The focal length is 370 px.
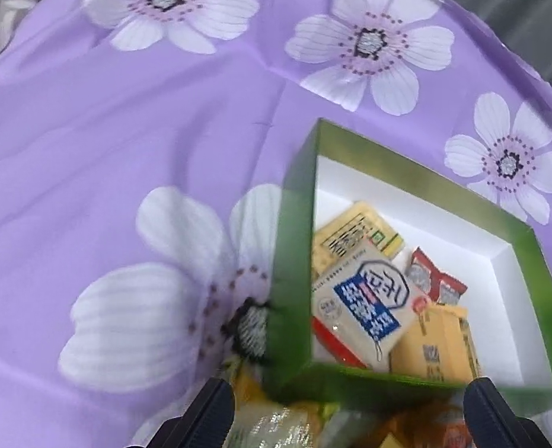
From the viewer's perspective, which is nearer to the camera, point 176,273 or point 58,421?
point 58,421

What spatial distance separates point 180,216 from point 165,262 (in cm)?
4.0

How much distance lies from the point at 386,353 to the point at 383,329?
0.054 feet

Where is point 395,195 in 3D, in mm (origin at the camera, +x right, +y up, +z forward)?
(109, 28, 325)

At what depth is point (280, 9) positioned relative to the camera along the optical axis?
43.9cm

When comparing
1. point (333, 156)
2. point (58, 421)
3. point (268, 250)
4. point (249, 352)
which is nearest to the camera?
point (58, 421)

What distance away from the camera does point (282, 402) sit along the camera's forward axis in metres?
0.183

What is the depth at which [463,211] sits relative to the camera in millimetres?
327

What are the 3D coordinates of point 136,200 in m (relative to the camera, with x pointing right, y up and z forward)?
(-0.097, 0.019, 0.241)

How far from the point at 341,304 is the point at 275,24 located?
15.77 inches

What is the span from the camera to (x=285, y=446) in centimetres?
15.4

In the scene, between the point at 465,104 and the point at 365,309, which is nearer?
the point at 365,309

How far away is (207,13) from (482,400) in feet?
1.692

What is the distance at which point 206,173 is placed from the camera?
288 mm

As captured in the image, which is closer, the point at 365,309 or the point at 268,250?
the point at 365,309

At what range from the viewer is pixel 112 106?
0.289 m

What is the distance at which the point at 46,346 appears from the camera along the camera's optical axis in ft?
0.543

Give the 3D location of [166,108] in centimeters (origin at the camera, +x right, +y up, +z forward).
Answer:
(-10.2, 10.6, 31.2)

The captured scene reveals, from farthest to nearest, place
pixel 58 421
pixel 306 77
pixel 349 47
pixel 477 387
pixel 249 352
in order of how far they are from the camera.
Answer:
pixel 306 77
pixel 349 47
pixel 249 352
pixel 58 421
pixel 477 387

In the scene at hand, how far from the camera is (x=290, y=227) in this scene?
240 mm

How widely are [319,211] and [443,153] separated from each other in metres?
0.301

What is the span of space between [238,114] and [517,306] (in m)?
0.349

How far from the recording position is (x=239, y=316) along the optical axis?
224 mm
